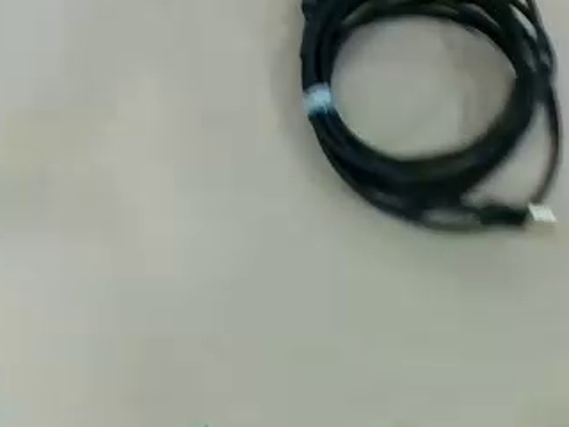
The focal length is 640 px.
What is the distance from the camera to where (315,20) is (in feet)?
1.022

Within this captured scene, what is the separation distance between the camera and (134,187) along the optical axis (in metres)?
0.318

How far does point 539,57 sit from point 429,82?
0.059 m

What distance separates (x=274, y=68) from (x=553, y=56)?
6.00 inches

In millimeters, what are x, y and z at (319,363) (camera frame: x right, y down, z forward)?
(16, 71, 299)

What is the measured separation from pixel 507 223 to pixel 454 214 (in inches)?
1.05

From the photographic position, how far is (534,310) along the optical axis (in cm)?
30.2

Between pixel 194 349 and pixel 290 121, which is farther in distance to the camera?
pixel 290 121

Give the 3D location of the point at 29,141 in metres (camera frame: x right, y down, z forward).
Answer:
(-0.136, -0.041, 0.324)

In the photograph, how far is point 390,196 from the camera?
0.305m

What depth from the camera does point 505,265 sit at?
0.307 meters

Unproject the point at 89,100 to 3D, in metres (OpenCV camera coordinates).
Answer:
(-0.103, -0.061, 0.328)

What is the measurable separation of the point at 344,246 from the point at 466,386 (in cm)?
9.1

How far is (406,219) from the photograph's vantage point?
1.021ft

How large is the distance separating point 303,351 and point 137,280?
88 millimetres

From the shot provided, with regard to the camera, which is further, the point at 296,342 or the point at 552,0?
the point at 552,0

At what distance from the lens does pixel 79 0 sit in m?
0.340

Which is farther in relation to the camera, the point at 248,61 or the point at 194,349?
the point at 248,61

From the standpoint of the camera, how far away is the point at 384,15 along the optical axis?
1.084 ft

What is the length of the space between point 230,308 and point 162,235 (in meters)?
0.049

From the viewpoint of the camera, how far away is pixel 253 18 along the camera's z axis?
0.335 meters
